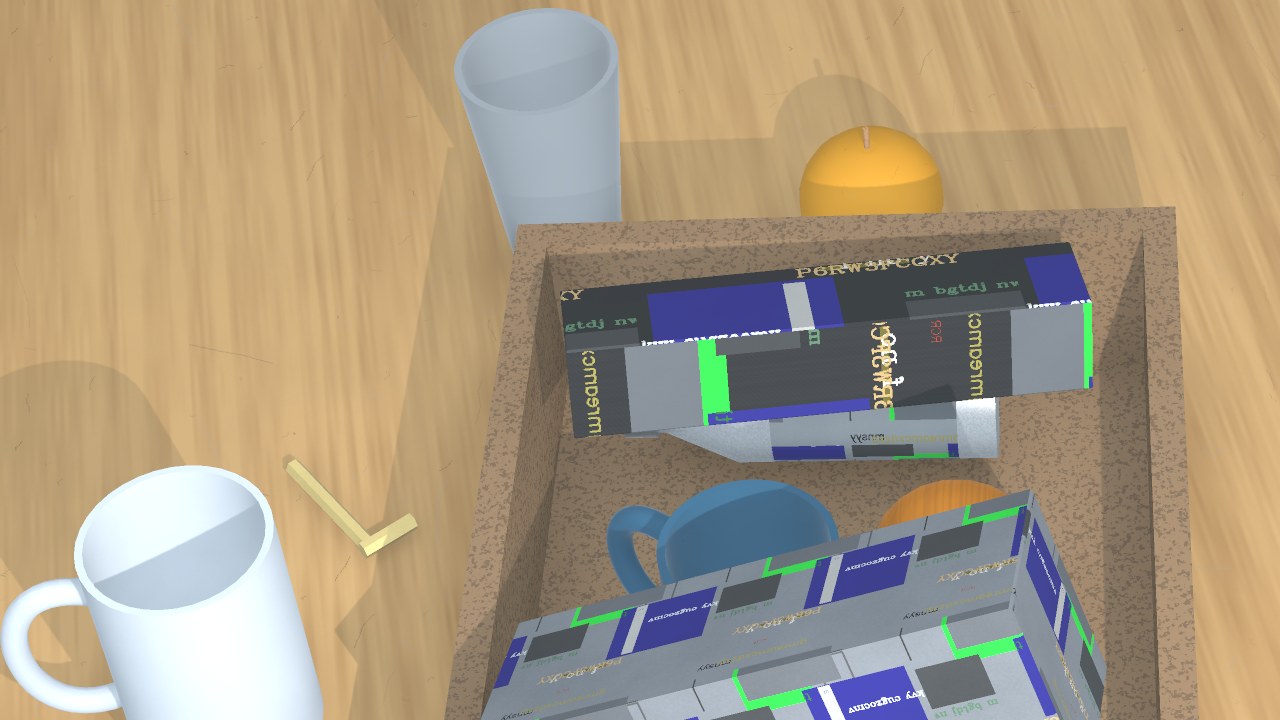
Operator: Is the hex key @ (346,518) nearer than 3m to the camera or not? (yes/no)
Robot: Yes.
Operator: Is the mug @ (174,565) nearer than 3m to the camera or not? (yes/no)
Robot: Yes.
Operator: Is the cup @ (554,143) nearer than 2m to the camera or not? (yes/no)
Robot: Yes.
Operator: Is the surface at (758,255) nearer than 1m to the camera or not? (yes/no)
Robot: No.
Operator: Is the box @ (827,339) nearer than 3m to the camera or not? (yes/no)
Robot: Yes.
